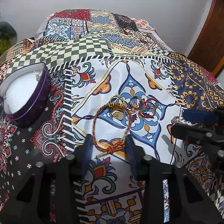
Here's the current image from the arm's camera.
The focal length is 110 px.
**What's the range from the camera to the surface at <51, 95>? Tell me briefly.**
Approximately 142 millimeters.

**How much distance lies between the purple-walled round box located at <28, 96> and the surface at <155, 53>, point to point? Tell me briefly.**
274 millimeters or so.

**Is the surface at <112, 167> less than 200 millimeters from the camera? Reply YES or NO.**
YES

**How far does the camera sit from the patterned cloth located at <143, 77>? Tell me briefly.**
I'd say 168 millimeters.

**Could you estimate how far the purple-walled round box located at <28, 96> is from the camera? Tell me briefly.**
Around 102 millimeters.

